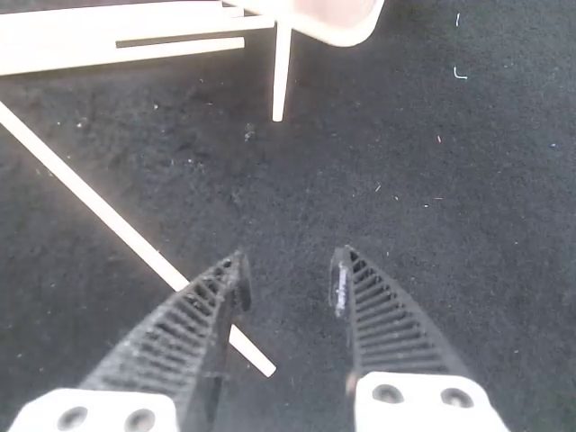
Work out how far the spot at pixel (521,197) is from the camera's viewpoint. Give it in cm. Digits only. 11.2
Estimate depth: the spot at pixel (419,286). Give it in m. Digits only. 0.101
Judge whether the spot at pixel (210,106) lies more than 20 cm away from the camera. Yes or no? no
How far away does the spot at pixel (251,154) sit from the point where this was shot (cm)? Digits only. 10.4
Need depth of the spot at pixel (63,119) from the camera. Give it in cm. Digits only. 10.0
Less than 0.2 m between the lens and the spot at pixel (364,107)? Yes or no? yes
